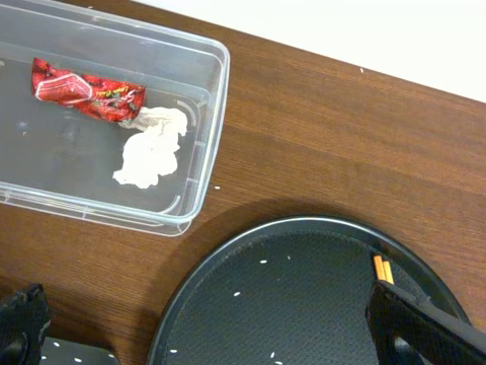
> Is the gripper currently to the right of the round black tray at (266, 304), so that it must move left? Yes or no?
no
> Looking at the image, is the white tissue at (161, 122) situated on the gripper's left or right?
left
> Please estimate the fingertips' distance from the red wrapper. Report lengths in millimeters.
334 mm
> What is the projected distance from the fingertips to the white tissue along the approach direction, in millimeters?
294 mm
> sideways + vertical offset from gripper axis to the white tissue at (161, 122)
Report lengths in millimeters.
56 mm to the left, 30 mm down
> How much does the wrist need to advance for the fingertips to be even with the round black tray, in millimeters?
193 mm
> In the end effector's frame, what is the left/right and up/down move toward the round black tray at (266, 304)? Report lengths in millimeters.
61 mm to the right, 205 mm down
